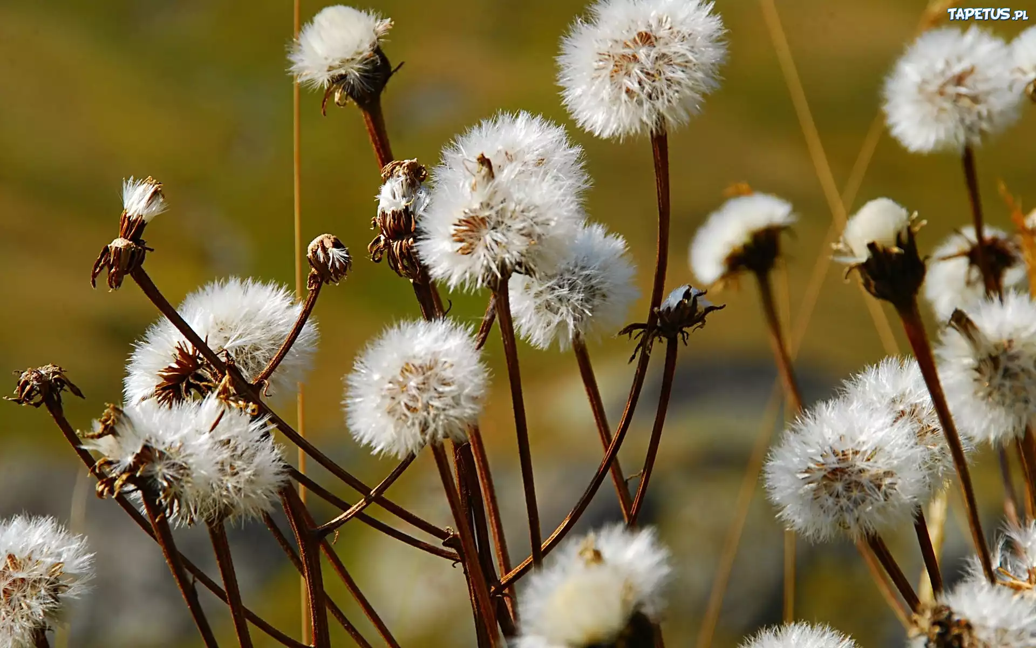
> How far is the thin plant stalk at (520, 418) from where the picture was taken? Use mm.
298 mm, roughly.
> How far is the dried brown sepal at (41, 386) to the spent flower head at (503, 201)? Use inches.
Straight line: 4.4 in.
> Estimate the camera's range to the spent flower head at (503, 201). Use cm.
I'd estimate 29.6 cm.
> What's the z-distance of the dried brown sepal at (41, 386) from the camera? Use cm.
Maybe 31.7 cm.
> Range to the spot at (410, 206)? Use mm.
Depth: 312 mm.
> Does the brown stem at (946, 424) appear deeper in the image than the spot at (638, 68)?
no
